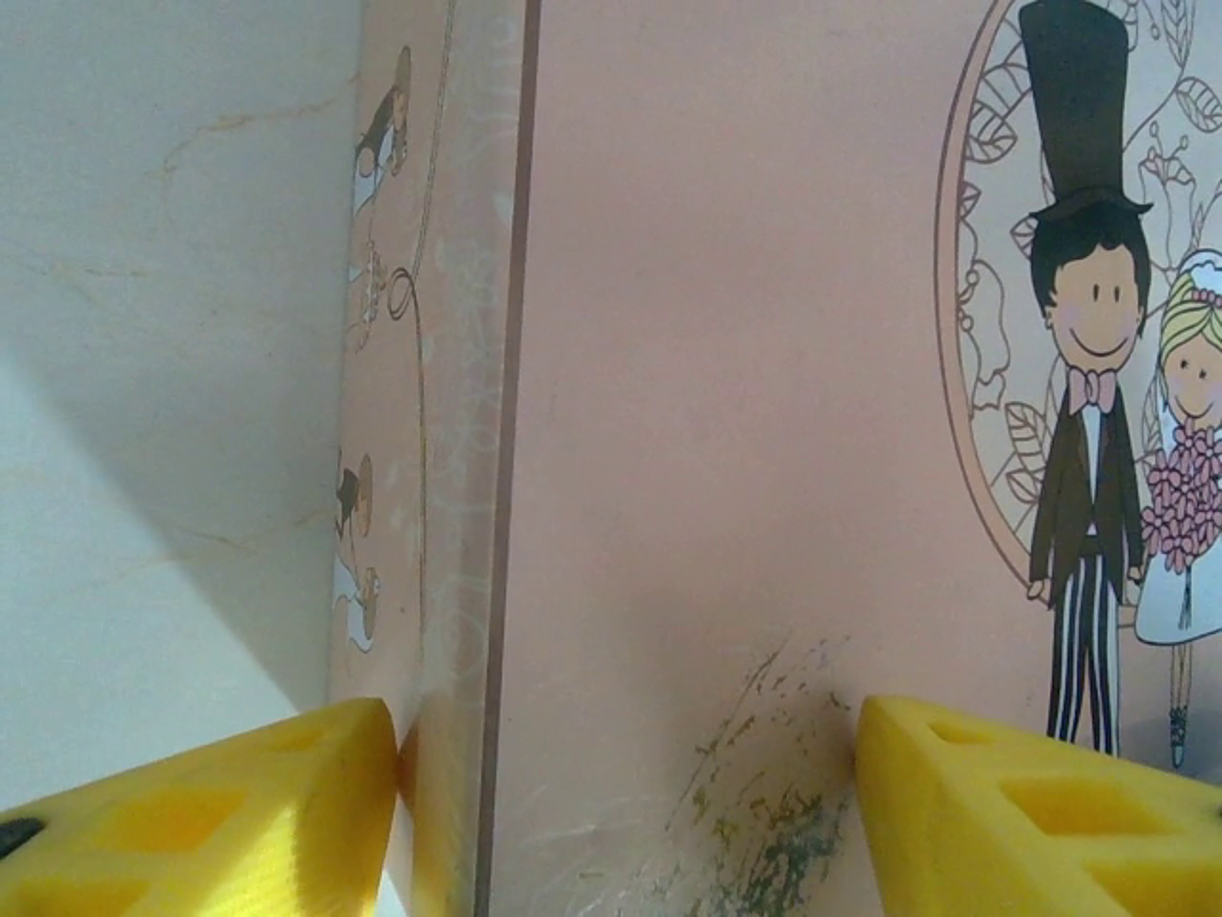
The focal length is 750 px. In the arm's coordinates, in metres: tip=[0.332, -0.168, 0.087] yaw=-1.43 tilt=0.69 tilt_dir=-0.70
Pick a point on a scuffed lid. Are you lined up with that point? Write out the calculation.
Scuffed lid: at (726, 381)
Going straight down, the gripper lands at: (624, 736)
Gap right in the image ≈ 0.005 m
Gap up in the image ≈ 0.043 m
Image right, in the arm's axes = (cos(yaw), sin(yaw)) = (cos(-1.43), sin(-1.43)) = (0.140, -0.990)
Image up, in the arm's axes = (-sin(yaw), cos(yaw)) = (0.990, 0.140)
Move = gap right · image right + gap up · image up = 0.005 · (0.140, -0.990) + 0.043 · (0.990, 0.140) = (0.043, 0.001) m
Target = tip + move = (0.332, -0.168) + (0.043, 0.001) = (0.375, -0.167) m
Distance to move = √(0.043² + 0.001²) = 0.043 m
Lined up (within 0.02 m)? 0.043 ≥ 0.02, so no
